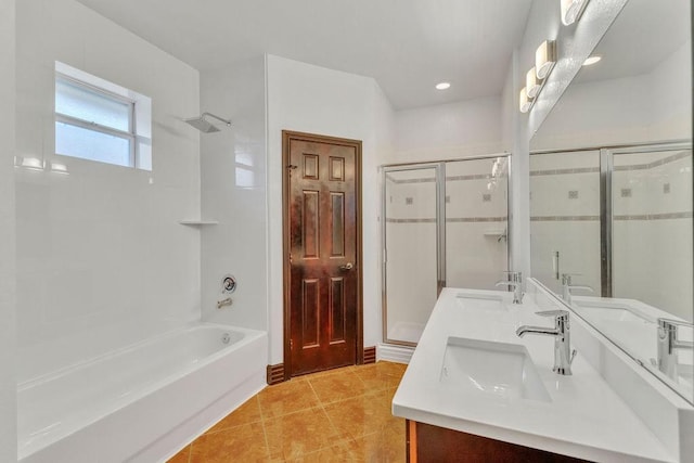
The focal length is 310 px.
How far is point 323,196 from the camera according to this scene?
8.93 feet

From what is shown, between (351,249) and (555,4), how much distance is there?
2.07 meters

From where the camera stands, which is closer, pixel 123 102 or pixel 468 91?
pixel 123 102

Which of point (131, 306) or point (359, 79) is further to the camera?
point (359, 79)

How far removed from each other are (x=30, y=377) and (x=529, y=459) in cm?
243

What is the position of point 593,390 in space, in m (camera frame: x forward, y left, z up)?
(0.88, -0.70, -0.45)

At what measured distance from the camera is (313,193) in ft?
8.81

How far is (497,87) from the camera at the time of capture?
10.3ft

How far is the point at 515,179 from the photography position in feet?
8.23

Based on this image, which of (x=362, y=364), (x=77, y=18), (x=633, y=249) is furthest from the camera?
(x=362, y=364)

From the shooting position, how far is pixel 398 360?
289 centimetres

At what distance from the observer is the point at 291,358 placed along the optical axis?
259 centimetres

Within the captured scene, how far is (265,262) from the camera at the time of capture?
253cm

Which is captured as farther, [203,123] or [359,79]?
[359,79]

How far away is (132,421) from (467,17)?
10.0 feet

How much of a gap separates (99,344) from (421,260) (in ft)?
8.94

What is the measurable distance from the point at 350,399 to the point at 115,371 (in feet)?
5.38

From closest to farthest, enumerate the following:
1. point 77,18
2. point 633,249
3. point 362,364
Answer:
point 633,249
point 77,18
point 362,364

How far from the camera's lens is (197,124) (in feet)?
7.86

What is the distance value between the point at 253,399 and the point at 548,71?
2752 mm

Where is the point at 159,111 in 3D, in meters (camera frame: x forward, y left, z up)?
(2.49, 1.51, 0.97)

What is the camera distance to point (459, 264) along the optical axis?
3018 millimetres

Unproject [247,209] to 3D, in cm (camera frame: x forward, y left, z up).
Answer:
(260, 83, 18)
